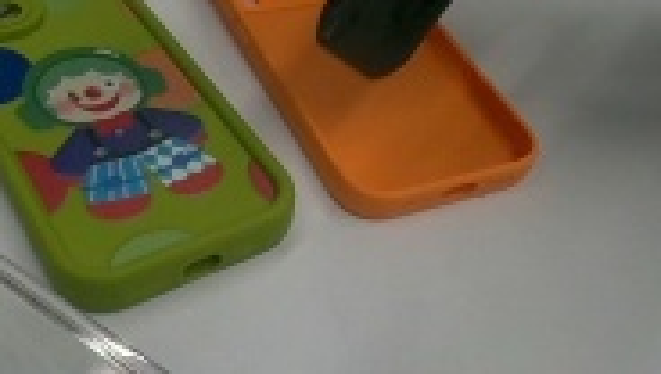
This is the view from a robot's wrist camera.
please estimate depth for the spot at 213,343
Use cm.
20.5 cm.
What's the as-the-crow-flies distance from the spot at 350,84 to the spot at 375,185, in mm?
50 mm.
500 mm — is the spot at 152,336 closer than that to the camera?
Yes.
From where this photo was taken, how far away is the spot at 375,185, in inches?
10.1 in.
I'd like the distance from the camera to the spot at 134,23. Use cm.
27.6 cm.
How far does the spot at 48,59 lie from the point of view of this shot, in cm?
25.4 cm.
